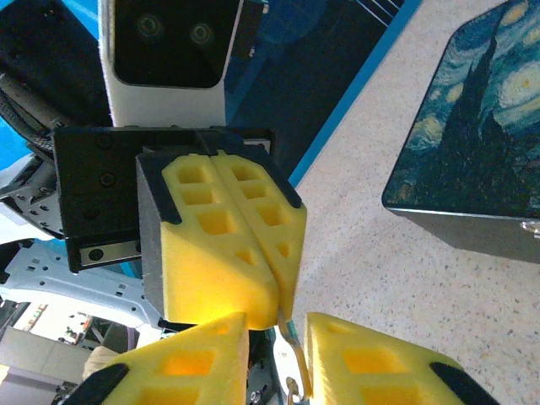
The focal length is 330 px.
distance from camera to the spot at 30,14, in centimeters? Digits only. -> 15.7
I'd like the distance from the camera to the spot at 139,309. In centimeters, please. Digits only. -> 41.5
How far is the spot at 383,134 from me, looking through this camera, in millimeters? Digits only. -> 475
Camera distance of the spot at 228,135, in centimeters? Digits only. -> 14.0
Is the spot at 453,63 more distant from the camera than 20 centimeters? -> yes
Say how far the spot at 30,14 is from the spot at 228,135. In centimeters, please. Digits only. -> 11.7
